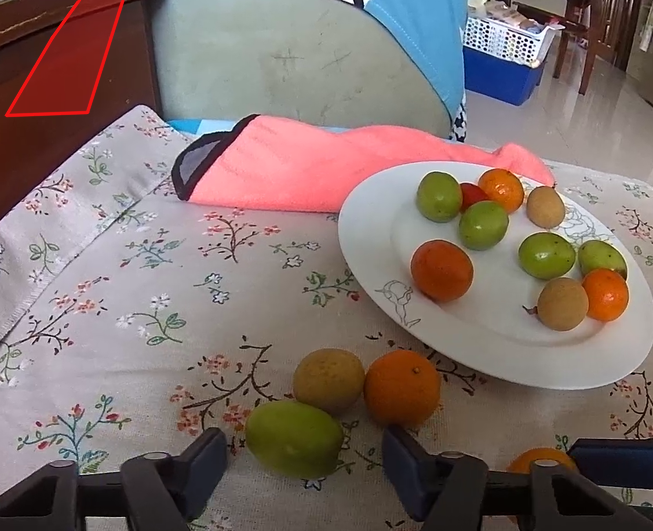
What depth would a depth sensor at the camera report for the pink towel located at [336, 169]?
Roughly 29.4 centimeters
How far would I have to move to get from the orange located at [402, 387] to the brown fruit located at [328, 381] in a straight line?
Roughly 2.8 centimeters
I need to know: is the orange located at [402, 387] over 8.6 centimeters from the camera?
Yep
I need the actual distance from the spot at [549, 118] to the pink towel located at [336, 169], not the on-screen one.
Roughly 164.9 centimeters
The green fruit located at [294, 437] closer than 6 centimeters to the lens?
Nope
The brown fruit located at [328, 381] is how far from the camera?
Roughly 16.0 centimeters
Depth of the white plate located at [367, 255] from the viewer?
Roughly 22.8 centimeters
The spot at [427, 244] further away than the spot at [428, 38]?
Nope
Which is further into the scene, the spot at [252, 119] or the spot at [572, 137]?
The spot at [572, 137]
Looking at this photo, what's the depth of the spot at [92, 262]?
Roughly 24.7 centimeters
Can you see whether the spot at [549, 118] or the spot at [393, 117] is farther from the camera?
The spot at [549, 118]
